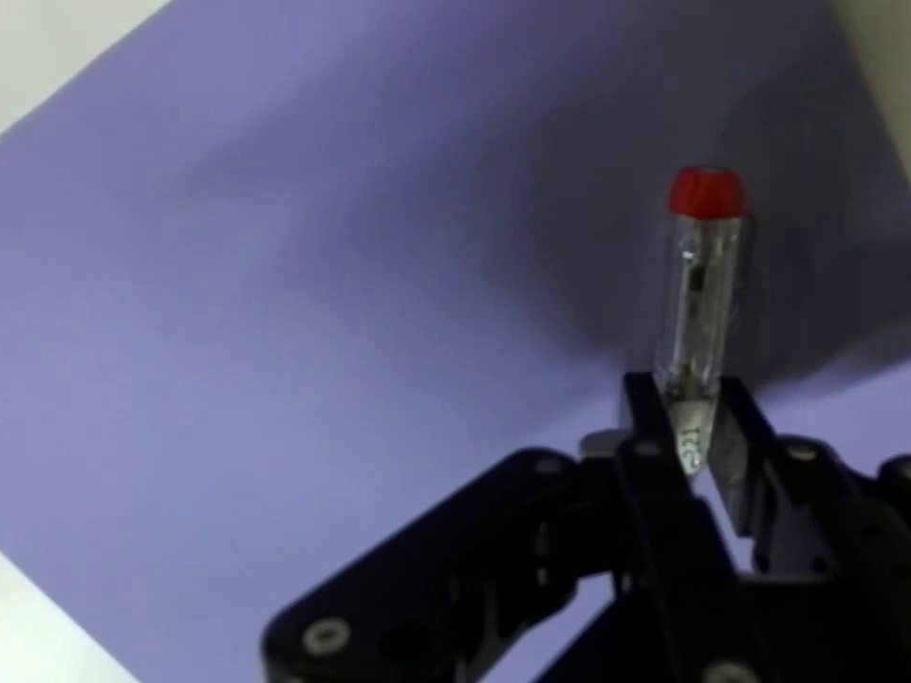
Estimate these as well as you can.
Question: From this vantage point, how far off is the red cap? A rough figure will do.
Answer: ~14 cm

